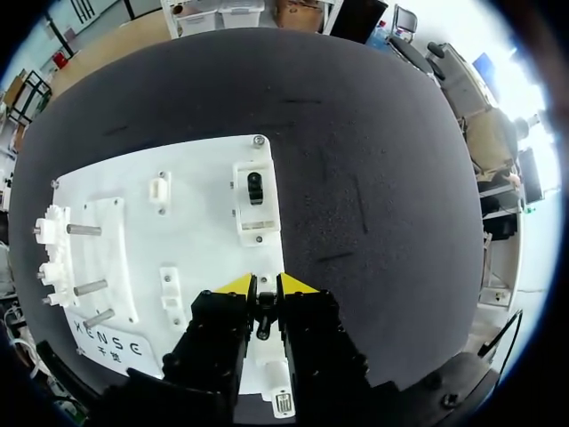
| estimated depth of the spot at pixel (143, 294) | 12 centimetres |
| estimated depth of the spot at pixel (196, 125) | 16 centimetres |
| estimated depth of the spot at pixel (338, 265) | 16 centimetres |
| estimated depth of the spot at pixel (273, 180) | 13 centimetres |
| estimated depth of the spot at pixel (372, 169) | 18 centimetres |
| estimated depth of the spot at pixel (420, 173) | 19 centimetres |
